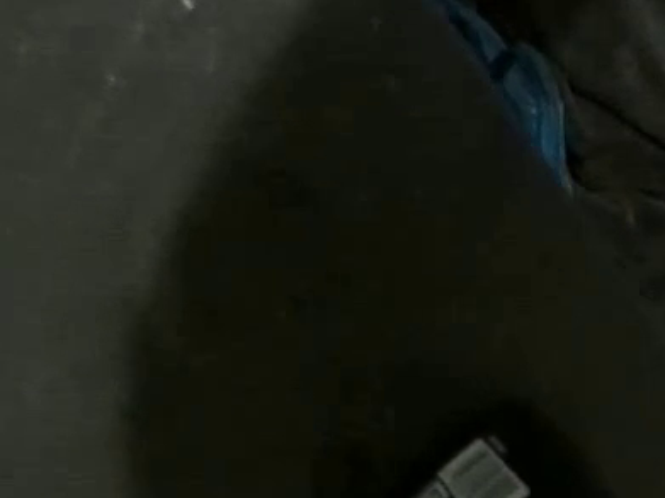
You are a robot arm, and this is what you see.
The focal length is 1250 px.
<question>At what distance from the camera does point (420, 153) appear? [centimetres] Round it. Spell it out.</question>
<answer>twenty-six centimetres</answer>
<question>Quick one: depth of point (378, 449)? [centimetres] Round it. Spell it out.</question>
<answer>twenty-seven centimetres</answer>
<question>Would you say point (429, 305) lies more than 50 centimetres from where the camera is?</question>
<answer>no</answer>
<question>Please compute the straight-line distance between point (601, 413) and point (507, 187). [centimetres] Round it. Spell it out.</question>
<answer>six centimetres</answer>
<question>Does the gap between the lens and point (601, 413) exceed 20 centimetres?</question>
<answer>yes</answer>
<question>What's the camera's distance to point (24, 495)? [centimetres] Round it. Spell it out.</question>
<answer>twenty-seven centimetres</answer>
